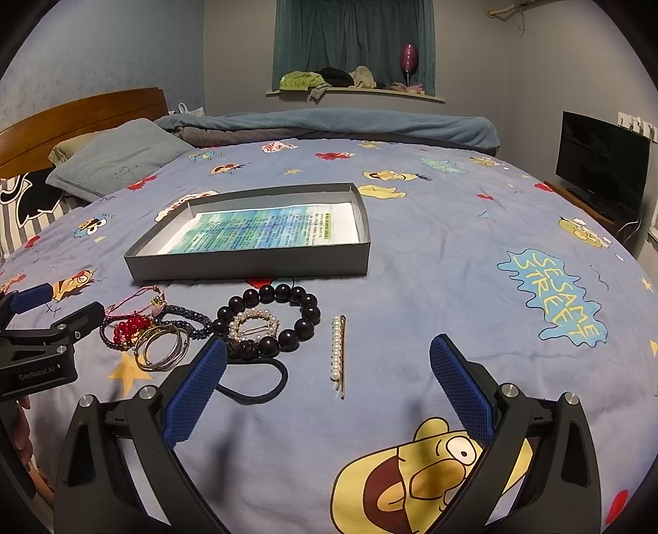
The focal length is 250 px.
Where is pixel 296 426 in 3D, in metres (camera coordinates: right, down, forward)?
(-0.017, 0.091, 0.126)

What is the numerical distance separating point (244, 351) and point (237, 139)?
120.3 centimetres

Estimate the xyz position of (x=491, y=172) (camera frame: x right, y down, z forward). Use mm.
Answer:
(524, -306, 631)

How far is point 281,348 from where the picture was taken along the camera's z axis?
17.5cm

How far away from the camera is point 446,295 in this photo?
211 mm

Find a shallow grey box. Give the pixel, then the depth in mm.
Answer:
(251, 263), 240 mm

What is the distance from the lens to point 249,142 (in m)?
1.085

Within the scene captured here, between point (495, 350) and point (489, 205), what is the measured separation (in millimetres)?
354

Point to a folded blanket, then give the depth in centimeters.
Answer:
(329, 123), 105.1 centimeters

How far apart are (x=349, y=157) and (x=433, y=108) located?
1.807 metres

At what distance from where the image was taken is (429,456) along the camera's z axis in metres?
0.102

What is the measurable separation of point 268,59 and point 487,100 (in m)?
2.070

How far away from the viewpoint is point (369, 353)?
0.551 feet

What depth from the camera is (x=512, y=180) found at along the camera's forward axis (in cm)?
57.8

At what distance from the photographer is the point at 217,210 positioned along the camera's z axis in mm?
405

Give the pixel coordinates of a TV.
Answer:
[601, 164]

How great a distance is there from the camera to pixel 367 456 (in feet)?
0.356

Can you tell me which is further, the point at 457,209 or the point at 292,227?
the point at 457,209

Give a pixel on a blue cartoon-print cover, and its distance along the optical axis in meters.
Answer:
(452, 254), 0.266 meters

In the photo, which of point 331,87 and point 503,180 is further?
point 331,87

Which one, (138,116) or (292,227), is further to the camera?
(138,116)
